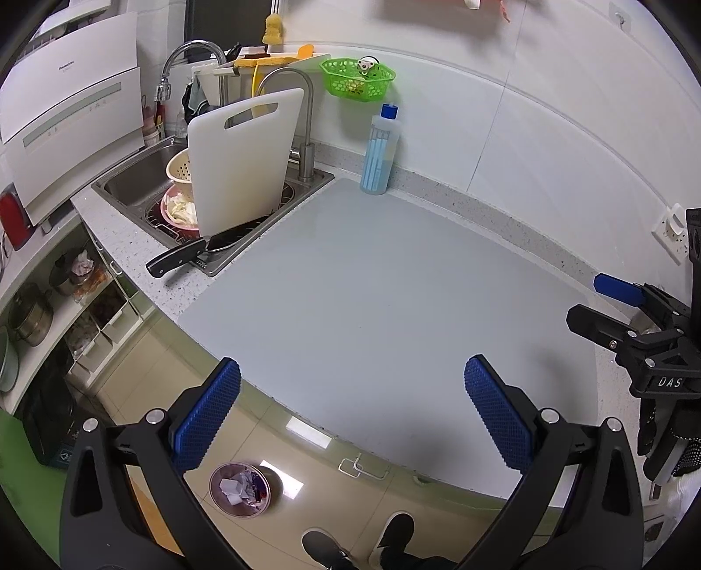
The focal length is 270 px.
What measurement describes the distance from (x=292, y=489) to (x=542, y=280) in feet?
3.553

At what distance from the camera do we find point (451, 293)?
43.3cm

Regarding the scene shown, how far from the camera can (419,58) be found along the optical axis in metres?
0.398

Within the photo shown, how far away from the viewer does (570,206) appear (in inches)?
17.13

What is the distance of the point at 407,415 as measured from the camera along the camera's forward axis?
11.61 inches

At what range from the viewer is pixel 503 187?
505 mm

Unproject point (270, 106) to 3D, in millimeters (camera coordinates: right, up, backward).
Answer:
(-138, 309, -380)

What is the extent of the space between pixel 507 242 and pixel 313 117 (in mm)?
583

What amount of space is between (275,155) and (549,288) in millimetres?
647

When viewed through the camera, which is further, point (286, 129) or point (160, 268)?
point (286, 129)

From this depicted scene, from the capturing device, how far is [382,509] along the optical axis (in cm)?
78.0

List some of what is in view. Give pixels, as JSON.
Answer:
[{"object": "Panasonic dishwasher", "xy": [66, 119]}]

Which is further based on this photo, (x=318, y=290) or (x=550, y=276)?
(x=550, y=276)

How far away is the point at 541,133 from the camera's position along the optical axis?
14.95 inches

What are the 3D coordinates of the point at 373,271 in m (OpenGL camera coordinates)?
(0.039, 0.021, -0.442)

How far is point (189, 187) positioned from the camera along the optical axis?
0.452 meters

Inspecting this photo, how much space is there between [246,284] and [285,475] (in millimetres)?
877

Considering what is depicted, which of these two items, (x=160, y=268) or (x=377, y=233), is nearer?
(x=160, y=268)
